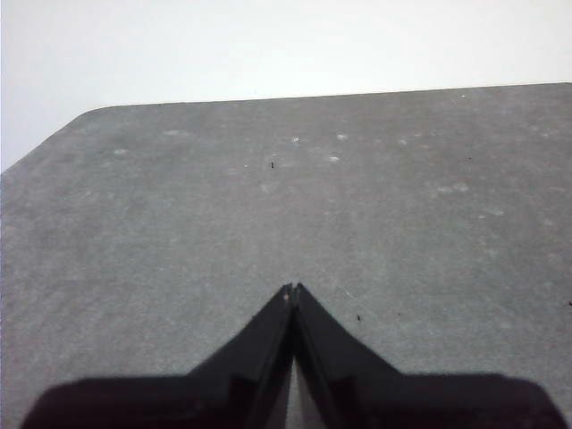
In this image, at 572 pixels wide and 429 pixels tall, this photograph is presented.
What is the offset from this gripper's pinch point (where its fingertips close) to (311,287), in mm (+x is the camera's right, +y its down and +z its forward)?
(14, 27, 172)

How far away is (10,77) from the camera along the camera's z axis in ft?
2.250

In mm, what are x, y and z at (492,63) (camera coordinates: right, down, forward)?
(343, -263, 703)

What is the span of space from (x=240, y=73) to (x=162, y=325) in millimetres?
529

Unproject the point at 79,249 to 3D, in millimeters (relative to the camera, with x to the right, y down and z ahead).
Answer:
(-188, 30, 359)

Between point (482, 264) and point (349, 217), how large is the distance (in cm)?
12.0

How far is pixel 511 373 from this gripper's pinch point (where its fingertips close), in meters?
0.176

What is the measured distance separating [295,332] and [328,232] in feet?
0.838

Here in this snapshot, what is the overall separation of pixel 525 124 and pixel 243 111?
0.417m

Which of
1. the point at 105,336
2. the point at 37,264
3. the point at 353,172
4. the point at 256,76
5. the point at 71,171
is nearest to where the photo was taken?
the point at 105,336

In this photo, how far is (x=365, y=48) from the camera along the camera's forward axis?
68.7 centimetres

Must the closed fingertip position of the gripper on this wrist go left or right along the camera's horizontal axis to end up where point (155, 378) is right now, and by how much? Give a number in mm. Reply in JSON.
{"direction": "left", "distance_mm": 19}

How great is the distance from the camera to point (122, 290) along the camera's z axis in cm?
31.3

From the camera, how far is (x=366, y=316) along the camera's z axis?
27.8 centimetres

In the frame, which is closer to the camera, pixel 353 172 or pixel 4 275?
pixel 4 275

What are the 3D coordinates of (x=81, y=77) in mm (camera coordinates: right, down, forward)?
(-358, -235, 694)

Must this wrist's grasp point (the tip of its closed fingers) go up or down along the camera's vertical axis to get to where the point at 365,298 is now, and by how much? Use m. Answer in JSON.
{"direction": "down", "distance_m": 0.033}

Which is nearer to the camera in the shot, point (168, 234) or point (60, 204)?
point (168, 234)

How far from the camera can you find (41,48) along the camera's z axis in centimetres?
66.7

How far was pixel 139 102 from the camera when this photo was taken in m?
0.719

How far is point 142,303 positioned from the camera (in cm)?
30.0

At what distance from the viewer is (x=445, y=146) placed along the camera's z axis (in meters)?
0.511

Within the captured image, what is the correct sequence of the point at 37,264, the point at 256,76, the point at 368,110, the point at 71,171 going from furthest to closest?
1. the point at 256,76
2. the point at 368,110
3. the point at 71,171
4. the point at 37,264

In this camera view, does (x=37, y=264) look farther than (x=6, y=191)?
No

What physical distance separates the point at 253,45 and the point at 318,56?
0.364 ft

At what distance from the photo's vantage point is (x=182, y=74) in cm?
69.8

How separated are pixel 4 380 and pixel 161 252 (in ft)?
0.456
